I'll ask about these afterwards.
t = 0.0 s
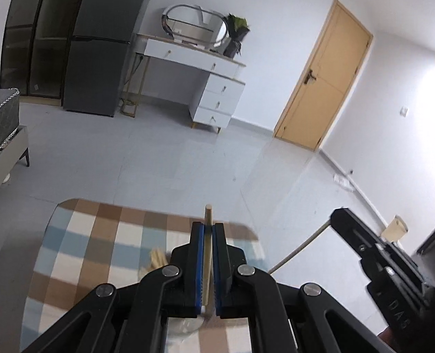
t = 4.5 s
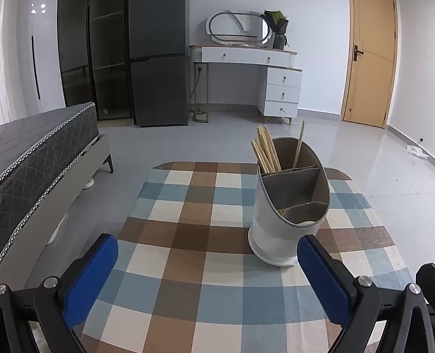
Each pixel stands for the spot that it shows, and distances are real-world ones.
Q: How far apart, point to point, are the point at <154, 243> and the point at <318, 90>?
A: 256 cm
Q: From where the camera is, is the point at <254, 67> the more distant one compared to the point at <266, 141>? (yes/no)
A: yes
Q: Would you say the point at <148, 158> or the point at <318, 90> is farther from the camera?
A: the point at <318, 90>
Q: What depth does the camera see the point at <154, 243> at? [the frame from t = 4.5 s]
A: 36 cm
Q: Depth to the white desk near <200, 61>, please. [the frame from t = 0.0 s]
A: 152 cm
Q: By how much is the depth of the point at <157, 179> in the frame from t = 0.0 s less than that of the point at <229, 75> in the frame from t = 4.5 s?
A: 91 cm
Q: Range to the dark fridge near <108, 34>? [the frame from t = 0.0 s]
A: 113 cm
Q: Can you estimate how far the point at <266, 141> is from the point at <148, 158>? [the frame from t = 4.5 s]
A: 120 cm
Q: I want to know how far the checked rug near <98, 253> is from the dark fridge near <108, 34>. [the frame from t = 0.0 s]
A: 152 cm
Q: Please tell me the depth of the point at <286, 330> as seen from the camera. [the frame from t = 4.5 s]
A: 23 cm
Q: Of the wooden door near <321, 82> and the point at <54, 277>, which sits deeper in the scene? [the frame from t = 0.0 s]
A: the wooden door near <321, 82>
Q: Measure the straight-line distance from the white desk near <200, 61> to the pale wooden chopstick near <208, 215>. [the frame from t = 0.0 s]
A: 169 cm
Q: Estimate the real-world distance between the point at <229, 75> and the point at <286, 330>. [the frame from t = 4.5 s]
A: 231 cm
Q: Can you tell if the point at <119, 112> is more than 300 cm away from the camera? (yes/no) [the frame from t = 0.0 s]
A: no
